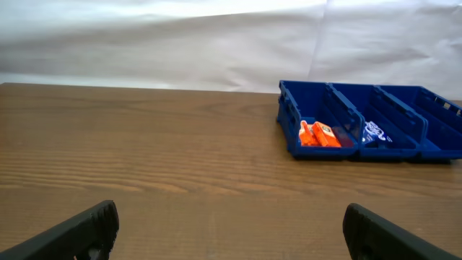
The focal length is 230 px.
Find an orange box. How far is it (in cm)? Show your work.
Location: (323, 132)
Endpoints: (316, 121), (331, 146)
Apparent size = sqrt((331 - 316)^2 + (146 - 121)^2) = 29 px
True size: about 4.9 cm
Depth = focal length * true size / apparent size = 230 * 4.9 / 29 = 38.9 cm
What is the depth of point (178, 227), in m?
0.273
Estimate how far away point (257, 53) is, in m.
0.534
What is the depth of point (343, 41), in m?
0.521
